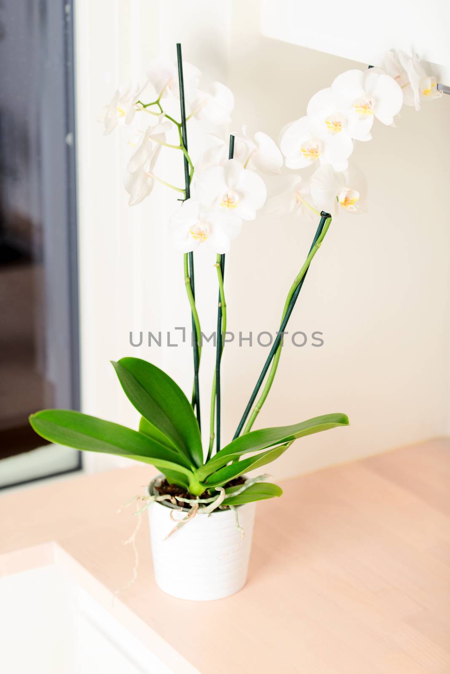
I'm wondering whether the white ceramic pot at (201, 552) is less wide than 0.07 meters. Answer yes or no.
No

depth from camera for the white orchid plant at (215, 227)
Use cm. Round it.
124 centimeters

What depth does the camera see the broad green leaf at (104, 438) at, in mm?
1281 millimeters

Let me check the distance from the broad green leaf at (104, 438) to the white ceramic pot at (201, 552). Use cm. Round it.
20 centimeters

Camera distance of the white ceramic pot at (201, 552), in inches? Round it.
52 inches

